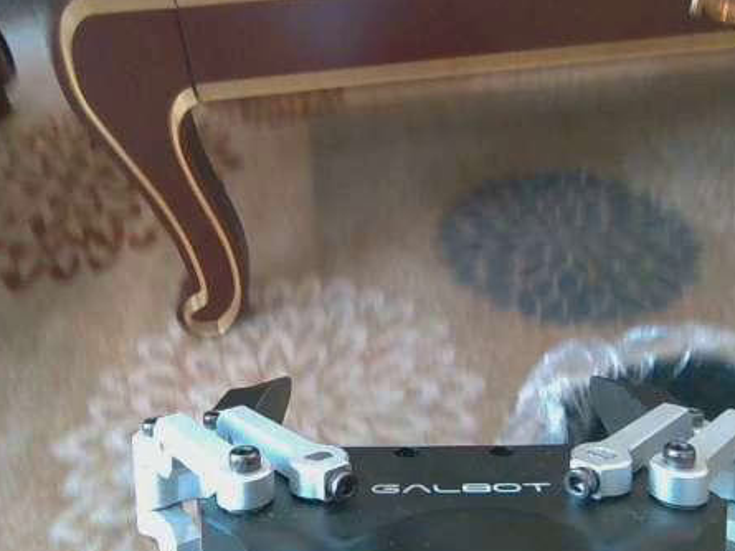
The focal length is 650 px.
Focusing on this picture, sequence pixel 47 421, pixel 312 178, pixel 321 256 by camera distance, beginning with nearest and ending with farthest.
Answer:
pixel 47 421 < pixel 321 256 < pixel 312 178

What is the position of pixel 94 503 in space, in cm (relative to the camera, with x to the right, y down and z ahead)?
(-26.7, 22.4, 66.5)

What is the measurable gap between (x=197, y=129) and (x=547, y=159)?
0.643m

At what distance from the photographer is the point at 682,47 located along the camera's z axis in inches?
25.88

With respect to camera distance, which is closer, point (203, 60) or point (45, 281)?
point (203, 60)

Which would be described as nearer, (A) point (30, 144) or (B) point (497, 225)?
(B) point (497, 225)

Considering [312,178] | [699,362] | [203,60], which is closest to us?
[699,362]

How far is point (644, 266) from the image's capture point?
86.7 centimetres

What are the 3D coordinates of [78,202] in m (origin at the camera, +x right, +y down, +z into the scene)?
(-0.479, -0.123, 1.104)

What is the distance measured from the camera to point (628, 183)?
3.351ft

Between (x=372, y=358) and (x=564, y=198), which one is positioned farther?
(x=564, y=198)

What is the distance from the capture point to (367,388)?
747 mm

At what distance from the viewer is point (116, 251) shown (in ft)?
3.241

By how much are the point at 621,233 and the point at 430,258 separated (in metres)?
0.283

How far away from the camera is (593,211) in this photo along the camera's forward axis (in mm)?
973

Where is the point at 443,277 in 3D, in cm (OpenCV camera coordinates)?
(10.4, 0.3, 88.3)

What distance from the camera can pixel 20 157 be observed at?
1237 mm

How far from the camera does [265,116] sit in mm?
1307

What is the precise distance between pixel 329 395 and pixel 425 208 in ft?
1.253

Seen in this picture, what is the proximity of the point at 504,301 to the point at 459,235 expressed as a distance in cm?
15.2

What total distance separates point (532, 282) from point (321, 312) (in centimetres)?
28.2

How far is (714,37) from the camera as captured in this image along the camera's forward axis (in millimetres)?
653

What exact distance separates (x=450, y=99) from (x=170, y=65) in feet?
2.604
